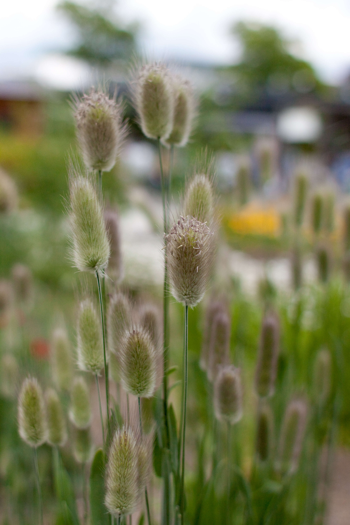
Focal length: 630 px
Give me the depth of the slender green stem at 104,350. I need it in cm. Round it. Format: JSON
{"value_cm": 26}
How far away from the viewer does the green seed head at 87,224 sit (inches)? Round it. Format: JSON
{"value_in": 10}
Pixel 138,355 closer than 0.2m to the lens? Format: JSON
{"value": false}
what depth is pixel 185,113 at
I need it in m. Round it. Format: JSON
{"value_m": 0.31}
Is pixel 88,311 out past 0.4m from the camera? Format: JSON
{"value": false}
